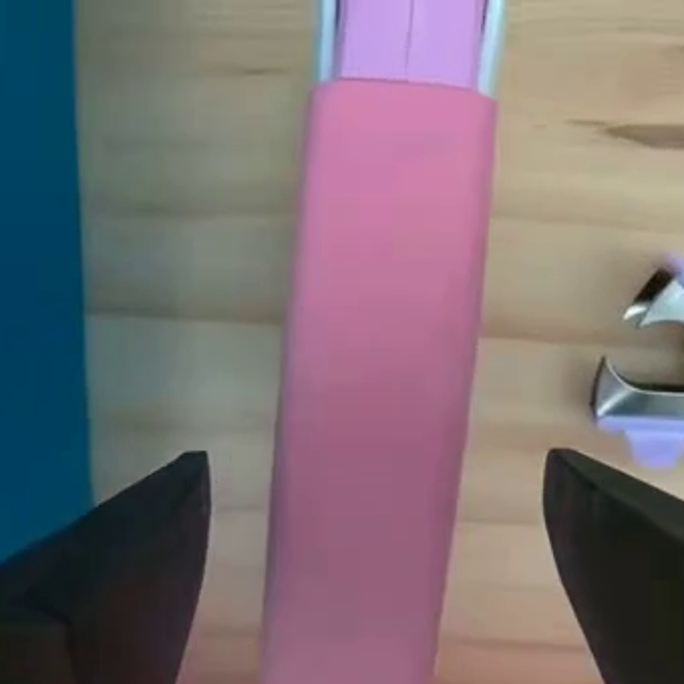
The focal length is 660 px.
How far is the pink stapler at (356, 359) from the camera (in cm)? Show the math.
Real size ≈ 3.4 cm
Endpoints: (285, 352), (473, 372)
Apparent size = sqrt((473 - 285)^2 + (372 - 352)^2) = 189 px
Distance from the camera = focal length * real size / apparent size = 660 * 3.4 / 189 = 11.9 cm
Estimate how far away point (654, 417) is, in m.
0.155
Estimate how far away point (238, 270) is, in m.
0.168
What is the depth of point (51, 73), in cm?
14.6
